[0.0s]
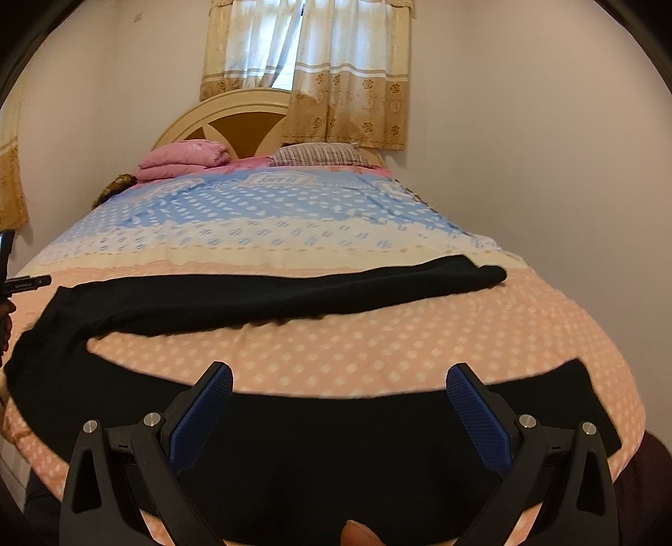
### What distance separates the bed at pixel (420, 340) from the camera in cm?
25.5 cm

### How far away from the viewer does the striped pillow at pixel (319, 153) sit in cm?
141.5 cm

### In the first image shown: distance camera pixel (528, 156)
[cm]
99.0 cm

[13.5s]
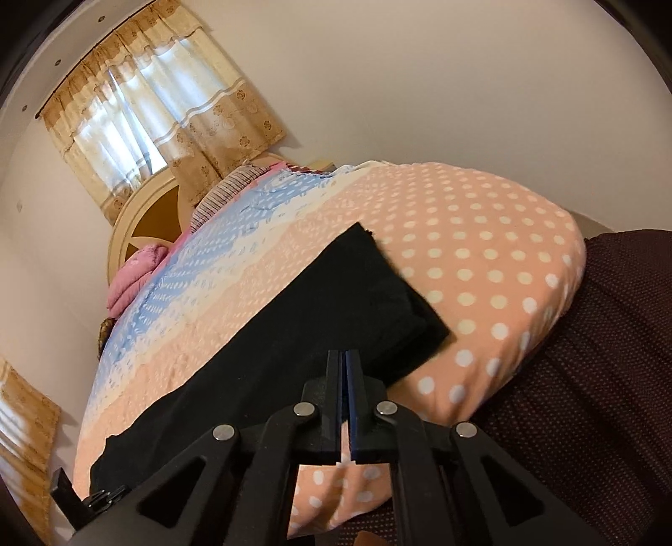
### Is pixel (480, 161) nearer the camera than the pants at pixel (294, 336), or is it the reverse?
the pants at pixel (294, 336)

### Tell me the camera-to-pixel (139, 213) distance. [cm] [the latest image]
147.8 cm

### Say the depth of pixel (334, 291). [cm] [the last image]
18.9 cm

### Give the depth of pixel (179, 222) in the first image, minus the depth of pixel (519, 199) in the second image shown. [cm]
40.5 cm

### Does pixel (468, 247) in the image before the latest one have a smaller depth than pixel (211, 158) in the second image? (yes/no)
yes

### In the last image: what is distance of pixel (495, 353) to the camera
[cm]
12.5 cm

